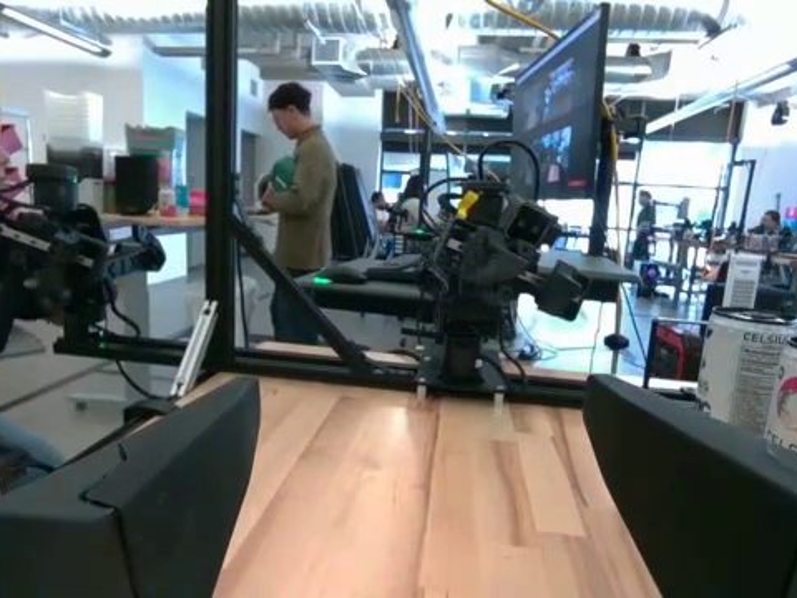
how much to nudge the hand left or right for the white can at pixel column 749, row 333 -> Compared with the fingertips, the white can at pixel column 749, row 333 sits off to the side by 247 mm right.
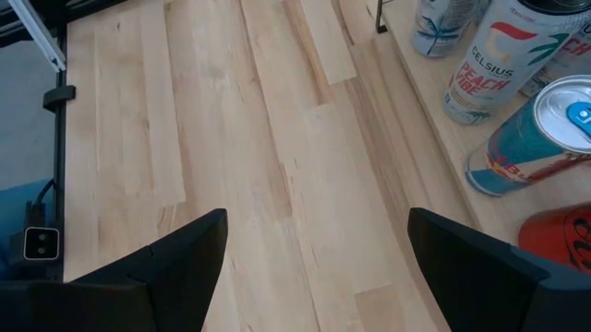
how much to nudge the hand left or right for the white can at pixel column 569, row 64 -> Compared with the fingertips, the white can at pixel column 569, row 64 sits off to the side by 231 mm right.
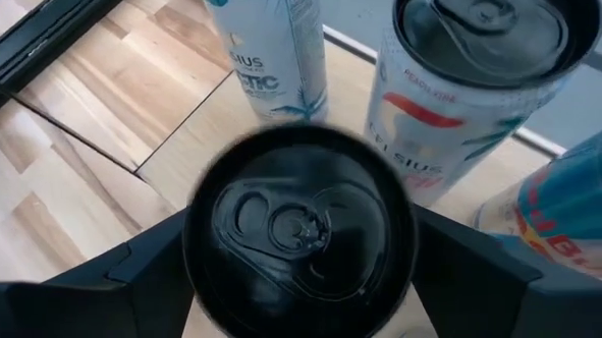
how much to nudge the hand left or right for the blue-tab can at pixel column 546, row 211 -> Compared with the fingertips, the blue-tab can at pixel column 546, row 211 sits off to the side by 104 mm right.
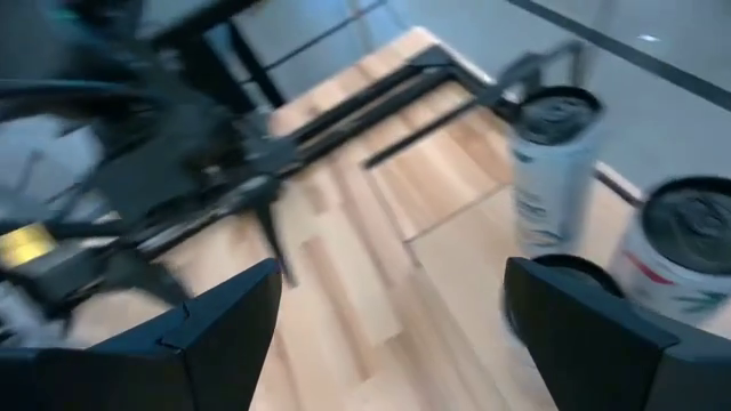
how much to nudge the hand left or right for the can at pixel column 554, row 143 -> Compared with the fingertips, the can at pixel column 554, row 143 sits off to the side by 107 mm right.
